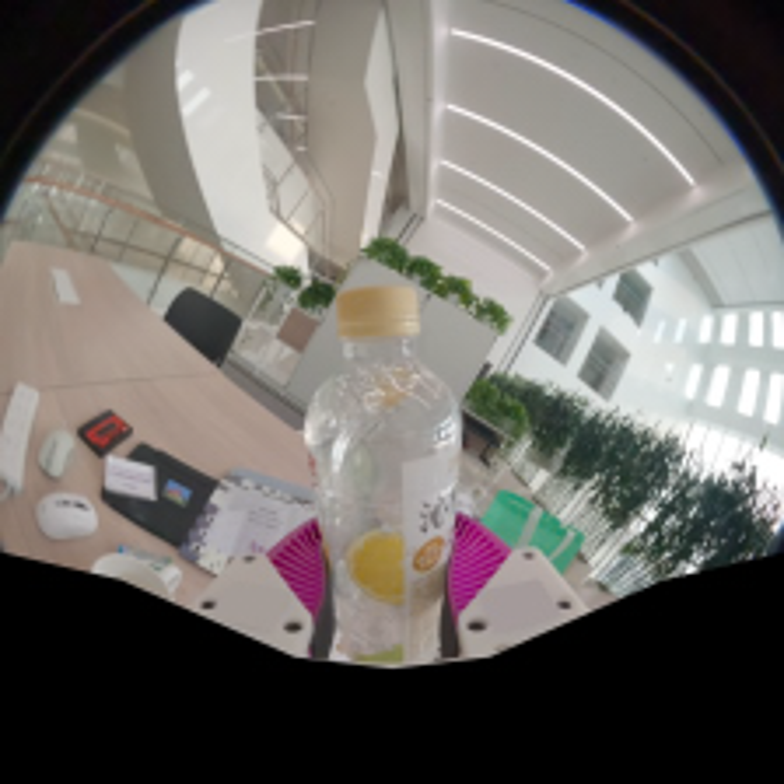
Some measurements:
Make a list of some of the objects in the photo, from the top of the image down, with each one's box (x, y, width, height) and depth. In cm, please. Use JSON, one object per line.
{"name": "green potted plant", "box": [360, 238, 50, 35], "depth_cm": 289.2}
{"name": "green potted plant", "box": [406, 256, 35, 34], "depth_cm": 293.8}
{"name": "green potted plant", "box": [273, 266, 28, 24], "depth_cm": 305.0}
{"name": "green potted plant", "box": [434, 276, 42, 32], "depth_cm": 295.6}
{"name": "green potted plant", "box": [298, 280, 38, 35], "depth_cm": 310.3}
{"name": "black office chair", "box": [164, 287, 78, 81], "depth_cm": 127.1}
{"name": "green potted plant", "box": [472, 298, 39, 38], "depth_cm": 297.6}
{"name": "green potted plant", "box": [466, 378, 62, 63], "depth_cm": 300.5}
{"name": "black folder", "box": [102, 444, 115, 102], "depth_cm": 39.4}
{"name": "patterned notebook", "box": [178, 469, 137, 105], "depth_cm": 44.6}
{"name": "white card", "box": [203, 486, 109, 70], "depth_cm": 42.8}

